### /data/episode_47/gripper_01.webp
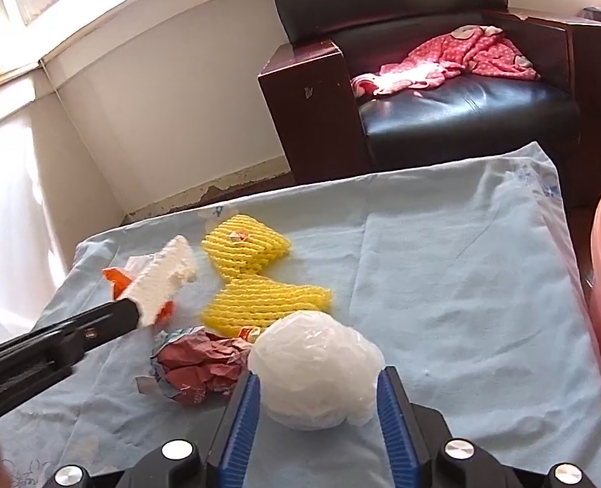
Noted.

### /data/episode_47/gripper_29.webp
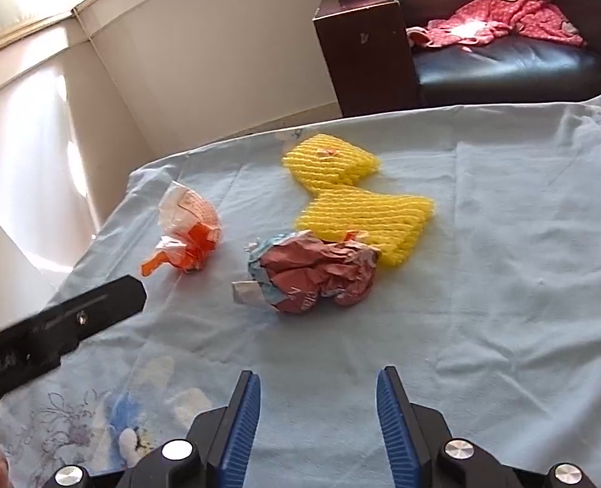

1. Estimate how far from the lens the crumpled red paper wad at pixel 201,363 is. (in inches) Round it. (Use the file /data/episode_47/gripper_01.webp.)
8 in
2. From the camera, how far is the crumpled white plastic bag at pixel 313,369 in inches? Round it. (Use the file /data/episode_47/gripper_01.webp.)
6 in
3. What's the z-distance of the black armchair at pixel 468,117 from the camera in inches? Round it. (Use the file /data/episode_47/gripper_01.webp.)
29 in
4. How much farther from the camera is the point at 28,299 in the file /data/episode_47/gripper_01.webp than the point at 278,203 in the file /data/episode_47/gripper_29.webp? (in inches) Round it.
28 in
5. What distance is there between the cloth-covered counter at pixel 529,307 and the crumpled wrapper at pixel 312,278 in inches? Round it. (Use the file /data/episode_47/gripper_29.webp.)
5 in
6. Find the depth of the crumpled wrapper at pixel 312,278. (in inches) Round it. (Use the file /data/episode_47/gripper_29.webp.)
8 in
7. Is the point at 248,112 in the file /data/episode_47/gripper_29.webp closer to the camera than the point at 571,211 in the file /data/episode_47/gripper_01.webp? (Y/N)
N
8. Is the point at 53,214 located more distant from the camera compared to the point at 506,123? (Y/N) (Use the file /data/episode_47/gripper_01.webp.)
Y
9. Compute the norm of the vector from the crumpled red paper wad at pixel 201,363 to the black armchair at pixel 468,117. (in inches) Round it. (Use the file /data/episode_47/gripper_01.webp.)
31 in
